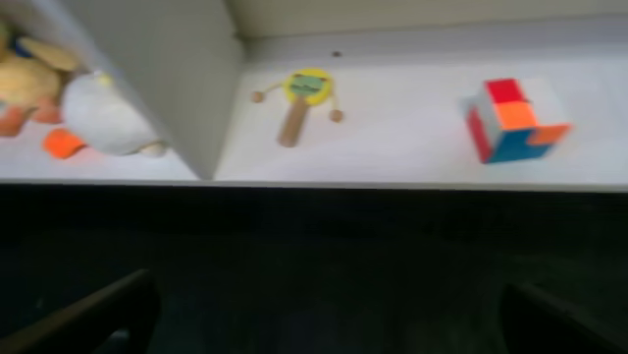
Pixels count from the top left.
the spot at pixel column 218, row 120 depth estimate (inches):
13
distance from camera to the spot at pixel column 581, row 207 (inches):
13
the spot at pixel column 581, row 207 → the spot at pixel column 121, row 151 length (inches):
19
